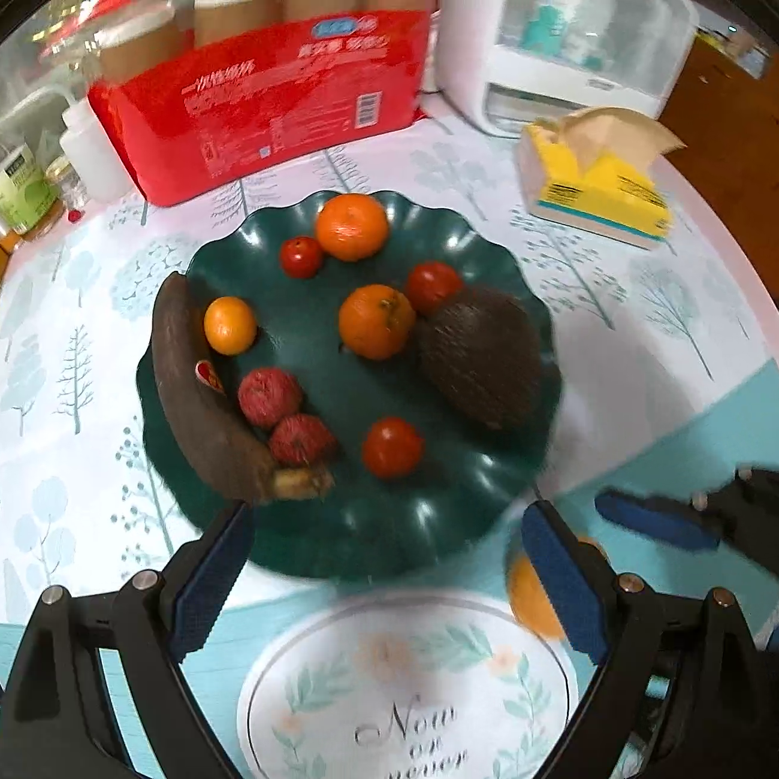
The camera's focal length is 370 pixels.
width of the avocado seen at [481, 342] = 6.4 cm.
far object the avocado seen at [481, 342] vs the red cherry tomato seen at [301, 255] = The red cherry tomato.
